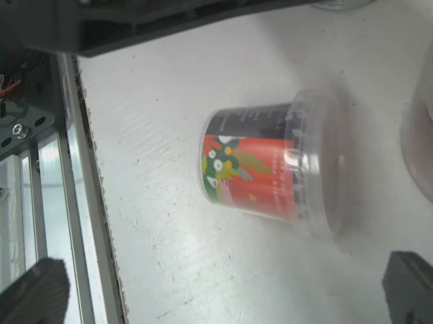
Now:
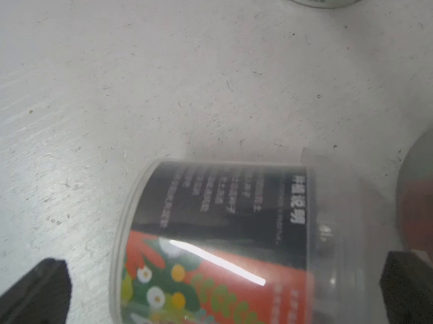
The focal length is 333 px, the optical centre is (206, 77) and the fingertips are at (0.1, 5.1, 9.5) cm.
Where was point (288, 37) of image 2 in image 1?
[320, 33]
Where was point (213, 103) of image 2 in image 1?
[263, 81]
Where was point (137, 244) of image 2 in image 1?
[208, 140]
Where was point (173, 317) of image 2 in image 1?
[226, 174]
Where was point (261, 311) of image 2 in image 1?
[268, 162]
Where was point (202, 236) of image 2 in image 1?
[239, 133]
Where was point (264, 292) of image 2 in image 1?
[268, 152]
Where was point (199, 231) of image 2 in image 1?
[238, 131]
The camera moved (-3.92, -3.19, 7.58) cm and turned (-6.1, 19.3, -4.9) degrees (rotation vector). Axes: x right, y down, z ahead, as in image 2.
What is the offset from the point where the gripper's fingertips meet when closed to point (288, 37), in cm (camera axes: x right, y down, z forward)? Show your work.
Match in image 1: (320, 33)
Lens distortion: small
Without the rotation = (320, 33) rotated by (6.1, -19.3, 4.9) degrees = (209, 4)
Parallax in x = 209 - 288 = -79 px
Pixels from centre = 209 - 206 = 3 px
Depth = (focal length * move right - pixels from centre * move ahead) / parallax = (333 * (-3.92) - 3 * 7.58) / (-79) = (-1305.36 - 22.74) / (-79) = -1328.1 / (-79) = 16.8 cm
Right of the camera = (x - centre x) * depth / focal length = (288 - 206) * 16.8 / 333 = 4.1 cm
Down from the camera = (y - centre y) * depth / focal length = (37 - 77) * 16.8 / 333 = -2.0 cm
Offset = (right, down, depth) - fingertips = (4.1, -2.0, 16.8) - (0.1, 5.1, 9.5) = (4.0, -7.1, 7.3) cm
Between the fingers? no
